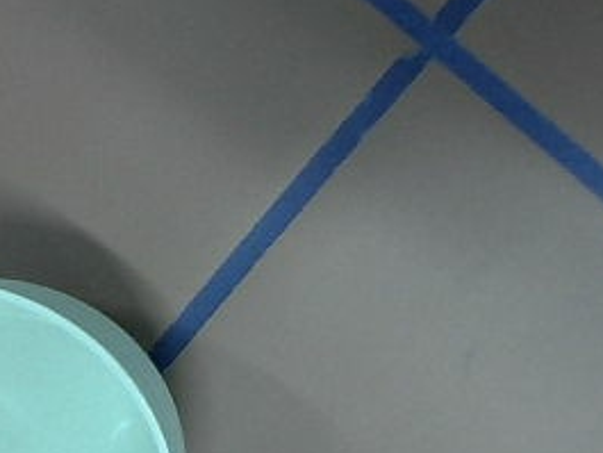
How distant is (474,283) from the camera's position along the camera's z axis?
390 millimetres

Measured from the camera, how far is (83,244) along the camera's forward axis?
0.414 meters

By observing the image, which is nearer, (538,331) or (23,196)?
(538,331)

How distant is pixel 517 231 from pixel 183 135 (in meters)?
0.129

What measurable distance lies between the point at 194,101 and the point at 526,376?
0.161m

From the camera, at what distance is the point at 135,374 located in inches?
13.91

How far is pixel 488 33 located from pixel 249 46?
0.087 m

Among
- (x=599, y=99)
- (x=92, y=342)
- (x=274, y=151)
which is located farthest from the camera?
(x=274, y=151)

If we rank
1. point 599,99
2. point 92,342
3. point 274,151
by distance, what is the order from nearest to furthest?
point 92,342 → point 599,99 → point 274,151

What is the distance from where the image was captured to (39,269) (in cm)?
41.9

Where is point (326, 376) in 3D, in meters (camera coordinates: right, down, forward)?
(0.010, 0.058, 0.407)

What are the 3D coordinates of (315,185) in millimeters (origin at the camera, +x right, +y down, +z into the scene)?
(5, -15, 394)

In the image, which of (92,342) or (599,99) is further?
(599,99)

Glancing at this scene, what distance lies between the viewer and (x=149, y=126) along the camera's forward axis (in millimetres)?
401

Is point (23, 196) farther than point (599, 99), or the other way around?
point (23, 196)

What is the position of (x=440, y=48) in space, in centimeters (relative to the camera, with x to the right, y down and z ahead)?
(5.0, -6.4, 37.7)

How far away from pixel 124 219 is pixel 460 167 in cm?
12.9

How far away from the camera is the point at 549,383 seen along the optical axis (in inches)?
15.41

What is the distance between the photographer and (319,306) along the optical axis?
1.320ft

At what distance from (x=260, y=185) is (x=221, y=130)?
2.5cm

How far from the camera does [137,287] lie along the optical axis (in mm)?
413

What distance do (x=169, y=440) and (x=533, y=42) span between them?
0.187 metres

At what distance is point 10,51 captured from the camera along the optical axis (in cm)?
40.5
